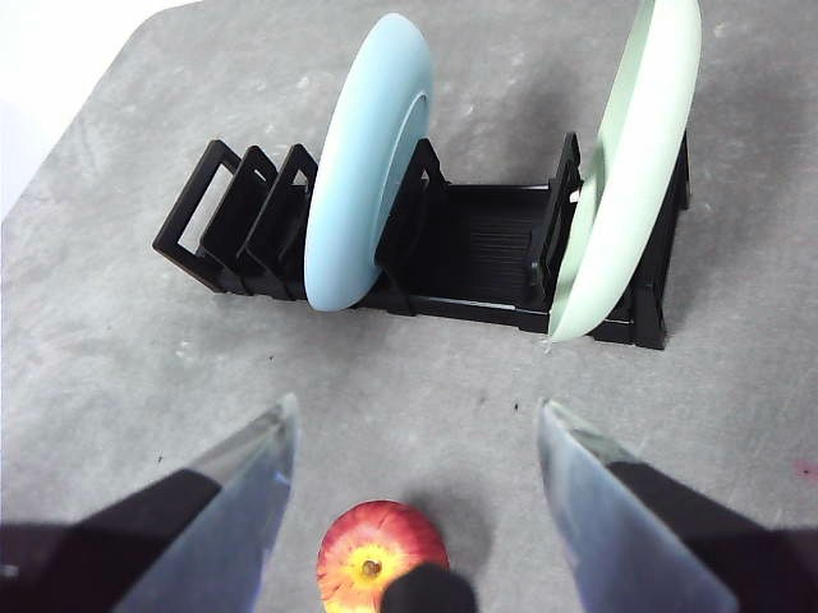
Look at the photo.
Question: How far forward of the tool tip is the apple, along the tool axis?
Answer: approx. 5.0 in

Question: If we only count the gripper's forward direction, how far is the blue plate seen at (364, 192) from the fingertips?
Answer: approx. 7.9 in

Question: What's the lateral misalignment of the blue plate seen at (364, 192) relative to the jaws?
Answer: 1.1 in left

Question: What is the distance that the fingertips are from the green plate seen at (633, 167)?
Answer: approx. 5.9 in

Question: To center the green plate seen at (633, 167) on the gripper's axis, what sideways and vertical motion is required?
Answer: 3.4 in right; 1.6 in up

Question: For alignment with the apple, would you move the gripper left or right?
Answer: left

